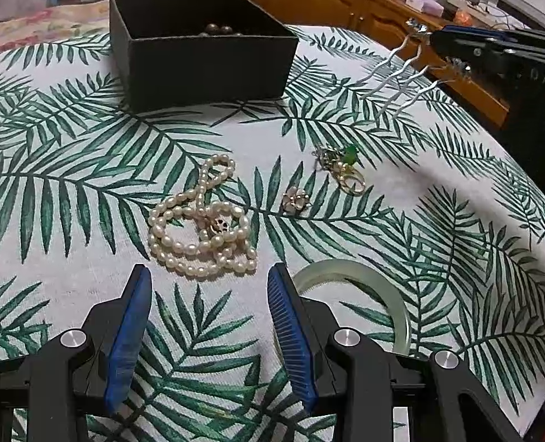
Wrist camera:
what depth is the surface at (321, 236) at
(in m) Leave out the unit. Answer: 0.194
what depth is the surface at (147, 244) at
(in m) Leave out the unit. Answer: 0.161
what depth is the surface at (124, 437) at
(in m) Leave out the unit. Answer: 0.104
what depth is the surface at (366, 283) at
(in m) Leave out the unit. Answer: 0.180
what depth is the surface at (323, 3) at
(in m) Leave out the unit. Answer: 1.402
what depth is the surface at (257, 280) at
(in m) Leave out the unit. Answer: 0.166
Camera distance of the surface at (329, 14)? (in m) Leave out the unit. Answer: 1.404
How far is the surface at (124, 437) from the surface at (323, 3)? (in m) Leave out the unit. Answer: 1.742
